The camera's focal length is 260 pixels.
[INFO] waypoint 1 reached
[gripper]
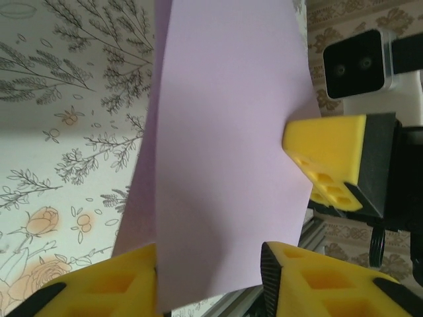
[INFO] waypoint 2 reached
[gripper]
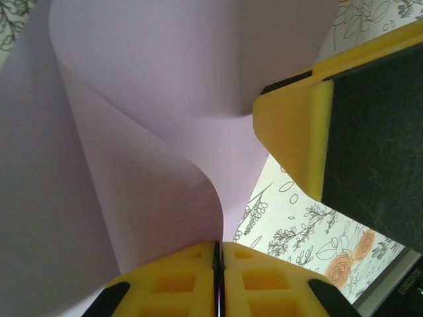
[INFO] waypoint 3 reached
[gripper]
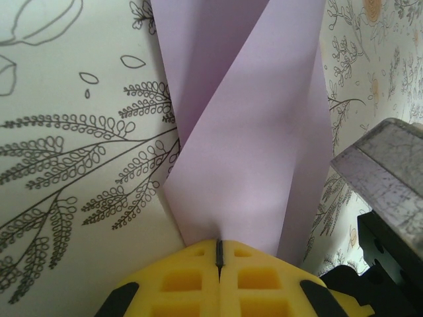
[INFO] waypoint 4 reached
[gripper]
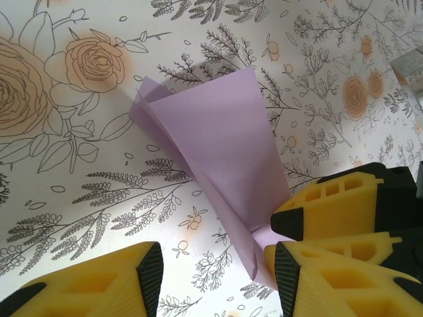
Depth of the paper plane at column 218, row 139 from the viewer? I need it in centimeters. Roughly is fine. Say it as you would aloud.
fifteen centimetres
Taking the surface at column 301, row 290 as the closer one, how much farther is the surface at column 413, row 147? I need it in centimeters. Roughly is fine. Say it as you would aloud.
twenty-four centimetres
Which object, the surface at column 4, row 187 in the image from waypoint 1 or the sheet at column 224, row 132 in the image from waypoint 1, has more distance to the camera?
the surface at column 4, row 187 in the image from waypoint 1
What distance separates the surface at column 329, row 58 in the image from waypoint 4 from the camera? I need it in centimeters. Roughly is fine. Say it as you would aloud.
twenty-two centimetres
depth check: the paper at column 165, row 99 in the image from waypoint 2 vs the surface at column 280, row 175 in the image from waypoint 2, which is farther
the surface at column 280, row 175 in the image from waypoint 2
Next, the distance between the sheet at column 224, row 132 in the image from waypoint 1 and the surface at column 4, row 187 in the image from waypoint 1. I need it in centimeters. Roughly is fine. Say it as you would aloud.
fourteen centimetres
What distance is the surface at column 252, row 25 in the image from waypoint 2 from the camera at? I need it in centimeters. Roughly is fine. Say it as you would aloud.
ten centimetres
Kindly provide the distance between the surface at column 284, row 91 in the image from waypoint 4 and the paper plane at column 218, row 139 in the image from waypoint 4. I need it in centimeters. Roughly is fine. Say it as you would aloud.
seven centimetres
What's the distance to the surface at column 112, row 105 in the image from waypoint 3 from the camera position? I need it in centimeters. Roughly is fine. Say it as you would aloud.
seven centimetres
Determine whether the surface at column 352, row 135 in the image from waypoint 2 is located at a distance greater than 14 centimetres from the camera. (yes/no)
no
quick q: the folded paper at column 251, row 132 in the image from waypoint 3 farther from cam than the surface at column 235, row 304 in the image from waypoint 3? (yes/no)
yes
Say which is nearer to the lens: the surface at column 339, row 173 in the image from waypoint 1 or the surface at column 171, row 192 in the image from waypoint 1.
the surface at column 171, row 192 in the image from waypoint 1
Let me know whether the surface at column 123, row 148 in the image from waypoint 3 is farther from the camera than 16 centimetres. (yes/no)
no
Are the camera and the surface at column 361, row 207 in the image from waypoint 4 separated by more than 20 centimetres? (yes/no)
no
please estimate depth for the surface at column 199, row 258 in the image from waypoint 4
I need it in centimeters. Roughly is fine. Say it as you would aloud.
fifteen centimetres
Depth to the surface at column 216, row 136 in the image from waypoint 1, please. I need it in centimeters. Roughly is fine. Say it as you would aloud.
nine centimetres
